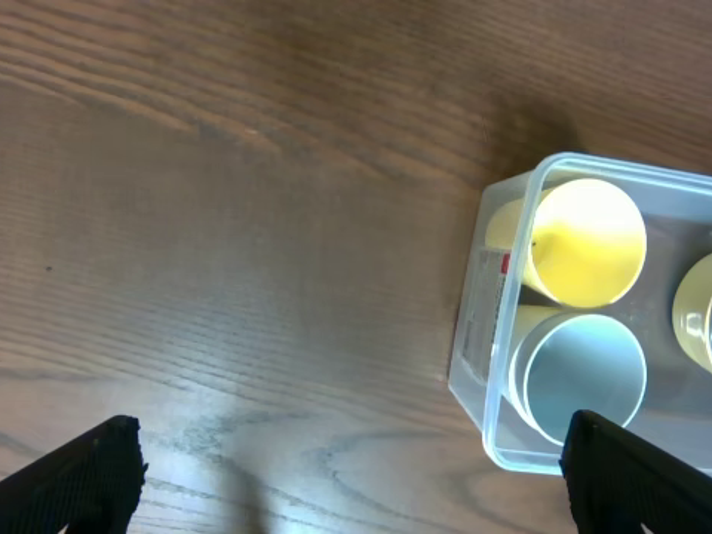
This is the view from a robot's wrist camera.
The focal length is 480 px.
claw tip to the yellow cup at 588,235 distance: 283 mm
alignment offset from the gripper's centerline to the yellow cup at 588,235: right by 164 mm; down by 49 mm
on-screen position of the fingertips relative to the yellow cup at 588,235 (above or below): below
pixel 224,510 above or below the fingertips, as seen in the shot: below
